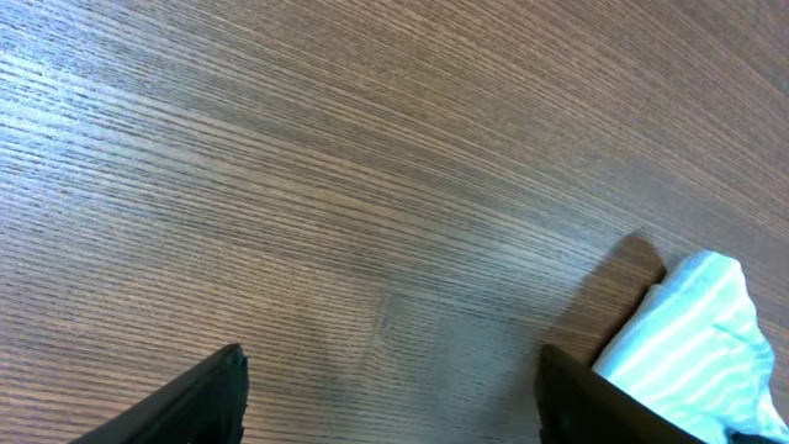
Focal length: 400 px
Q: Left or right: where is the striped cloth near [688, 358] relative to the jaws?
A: right
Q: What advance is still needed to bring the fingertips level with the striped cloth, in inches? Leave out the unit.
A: 2.9
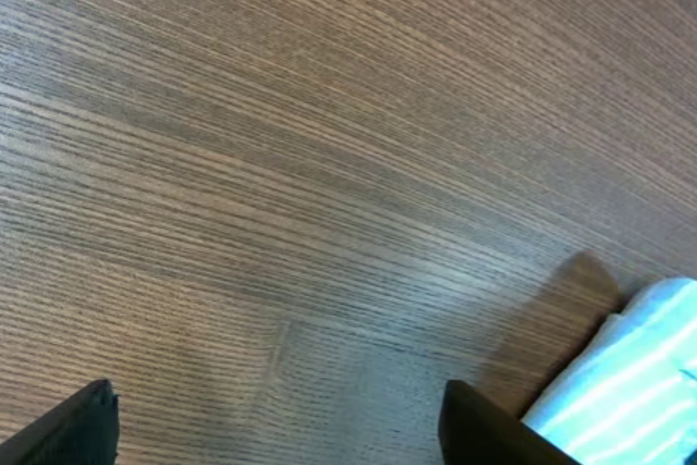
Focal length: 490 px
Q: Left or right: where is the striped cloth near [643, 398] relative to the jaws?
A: right
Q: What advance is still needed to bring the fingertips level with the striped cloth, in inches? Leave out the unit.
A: 2.7
